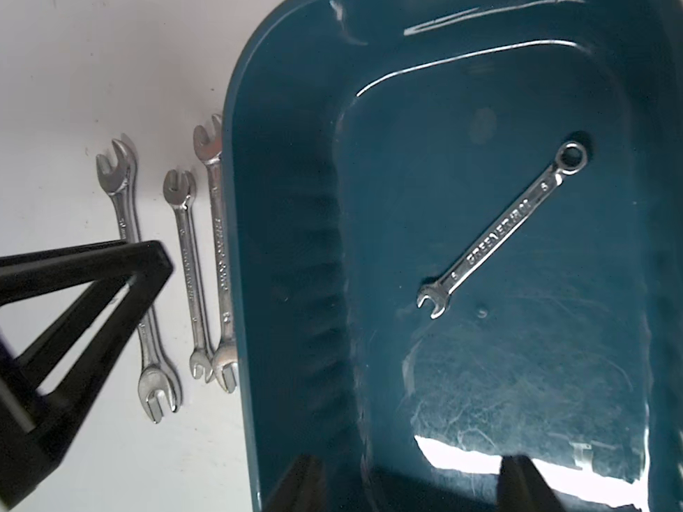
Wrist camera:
How far left or right should I steer the arm to line up with the small silver wrench at [206, 143]?
Answer: left: 4.6 in
Must the end effector translate rightward to align with the double open-end wrench at [160, 384]?
Answer: nope
Given the gripper's current pointing direction, how far ahead of the fingertips is the small silver wrench at [206, 143]?
Answer: approx. 7.9 in
